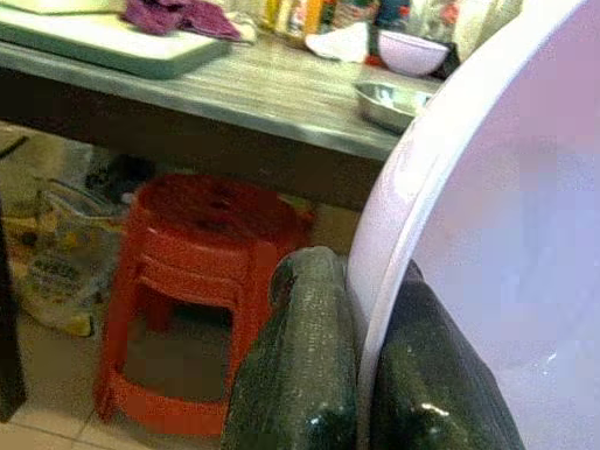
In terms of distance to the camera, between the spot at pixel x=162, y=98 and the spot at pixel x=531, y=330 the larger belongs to the spot at pixel x=162, y=98.
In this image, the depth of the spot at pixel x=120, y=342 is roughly 34.0 in.
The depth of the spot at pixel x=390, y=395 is 2.3 in.
